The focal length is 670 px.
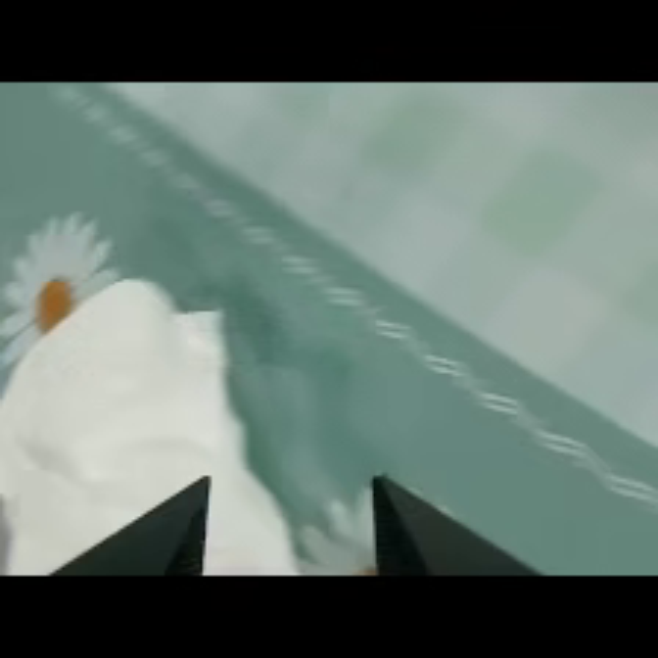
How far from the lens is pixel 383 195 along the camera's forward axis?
34.3cm

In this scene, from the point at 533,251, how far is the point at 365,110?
0.12 m

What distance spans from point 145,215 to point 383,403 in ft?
0.66

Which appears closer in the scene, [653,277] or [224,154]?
[653,277]

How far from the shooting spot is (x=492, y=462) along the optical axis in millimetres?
312

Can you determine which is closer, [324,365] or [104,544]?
[104,544]

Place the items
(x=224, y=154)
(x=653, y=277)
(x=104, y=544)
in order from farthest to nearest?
(x=224, y=154)
(x=653, y=277)
(x=104, y=544)

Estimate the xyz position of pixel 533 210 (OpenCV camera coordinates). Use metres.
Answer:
(0.110, -0.069, 0.301)

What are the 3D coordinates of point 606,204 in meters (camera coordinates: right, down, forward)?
(0.135, -0.068, 0.284)

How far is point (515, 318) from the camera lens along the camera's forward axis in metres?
0.30

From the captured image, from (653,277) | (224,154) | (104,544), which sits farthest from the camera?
(224,154)

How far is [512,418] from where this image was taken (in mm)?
307

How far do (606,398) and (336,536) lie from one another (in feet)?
0.48

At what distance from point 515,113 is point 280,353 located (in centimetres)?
16.8

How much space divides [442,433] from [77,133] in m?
0.33

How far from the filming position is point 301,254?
0.37 metres

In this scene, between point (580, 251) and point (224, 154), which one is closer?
point (580, 251)

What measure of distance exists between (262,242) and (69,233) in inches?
6.46

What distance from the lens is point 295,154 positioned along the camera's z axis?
373 mm

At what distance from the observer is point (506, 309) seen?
1.007 ft

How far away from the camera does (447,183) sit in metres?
0.32

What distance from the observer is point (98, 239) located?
45.5 centimetres

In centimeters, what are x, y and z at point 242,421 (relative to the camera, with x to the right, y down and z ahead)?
(-2.4, 3.1, 37.4)
